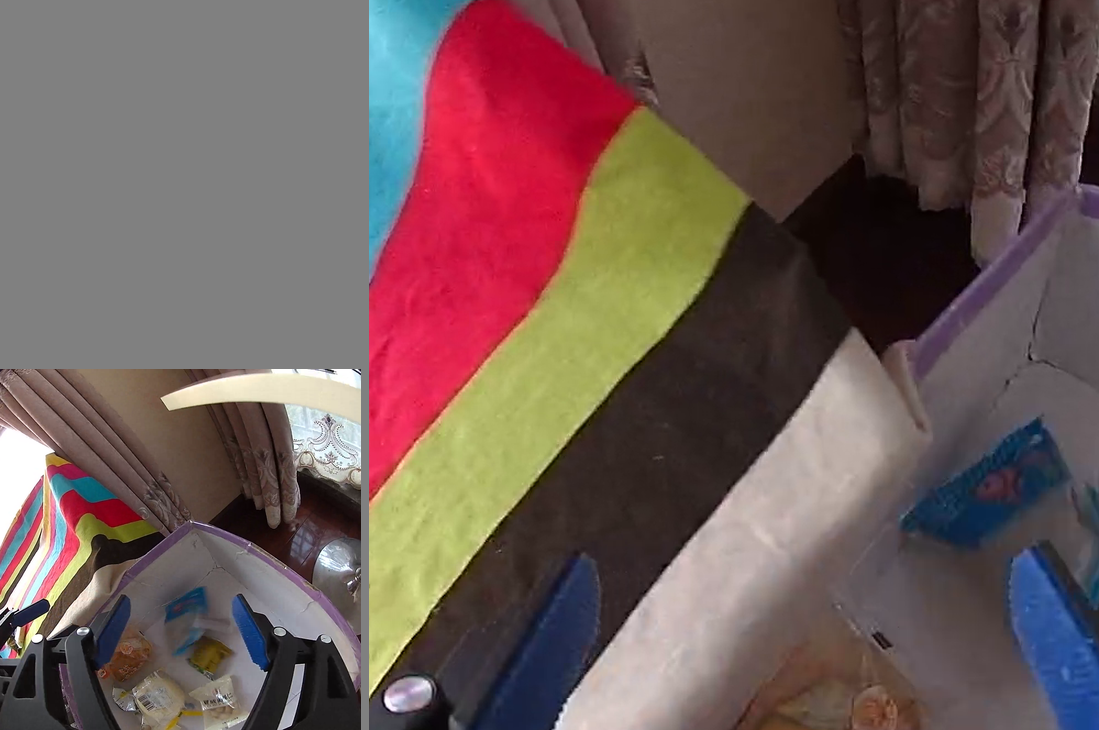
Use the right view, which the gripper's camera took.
The straight-line distance between the blue packet at [986, 483] and the point at [527, 637] is 211 millimeters.
From the point at [811, 157] to the point at [584, 680] it is 835 millimeters.
Measured from the camera, the point at [584, 680] is 141 millimeters away.
The point at [811, 157] lies at roughly 885 millimeters from the camera.
Comparing the blue packet at [986, 483] and the point at [639, 130], the smaller distance from the camera belongs to the point at [639, 130].
Measured in 3D, the distance from the point at [756, 461] to the point at [944, 229] is 828 millimeters.
Seen from the camera, of the point at [965, 392] and the point at [527, 637] the further one is the point at [965, 392].
